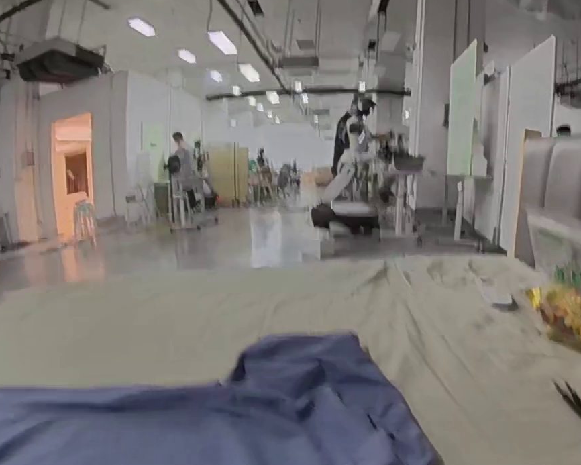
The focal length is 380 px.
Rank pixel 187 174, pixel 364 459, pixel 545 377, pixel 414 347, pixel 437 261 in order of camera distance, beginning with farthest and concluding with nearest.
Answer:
pixel 187 174 → pixel 437 261 → pixel 414 347 → pixel 545 377 → pixel 364 459

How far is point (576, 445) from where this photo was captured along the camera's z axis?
0.233 metres

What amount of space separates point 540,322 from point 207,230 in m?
5.158

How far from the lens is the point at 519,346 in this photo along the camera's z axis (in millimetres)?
439

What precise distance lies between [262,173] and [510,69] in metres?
4.924

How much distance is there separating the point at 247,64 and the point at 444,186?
15.559 feet

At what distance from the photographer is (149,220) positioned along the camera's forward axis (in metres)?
6.699

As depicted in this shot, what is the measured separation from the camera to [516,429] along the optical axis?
0.276 meters

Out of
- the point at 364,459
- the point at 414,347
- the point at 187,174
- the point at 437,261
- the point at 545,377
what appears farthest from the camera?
the point at 187,174

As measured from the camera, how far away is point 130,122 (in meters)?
6.816

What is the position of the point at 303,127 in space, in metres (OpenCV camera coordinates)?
(0.168, -2.003, 7.306)

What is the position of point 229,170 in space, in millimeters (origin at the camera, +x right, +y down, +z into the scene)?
(-1173, -1169, 7240)

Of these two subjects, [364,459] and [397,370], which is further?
[397,370]

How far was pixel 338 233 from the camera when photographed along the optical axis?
405.7 centimetres

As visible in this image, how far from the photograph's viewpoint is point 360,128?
4.018 metres

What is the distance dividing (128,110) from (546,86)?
6702 mm

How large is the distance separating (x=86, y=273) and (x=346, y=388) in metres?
4.218

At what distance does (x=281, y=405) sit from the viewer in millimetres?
352

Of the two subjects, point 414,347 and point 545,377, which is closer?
point 545,377

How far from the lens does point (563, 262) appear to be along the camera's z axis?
0.398 m

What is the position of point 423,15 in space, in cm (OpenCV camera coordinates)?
(178.0, -361.3, 542.5)

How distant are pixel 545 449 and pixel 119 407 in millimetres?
455

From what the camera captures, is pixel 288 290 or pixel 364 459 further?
pixel 288 290
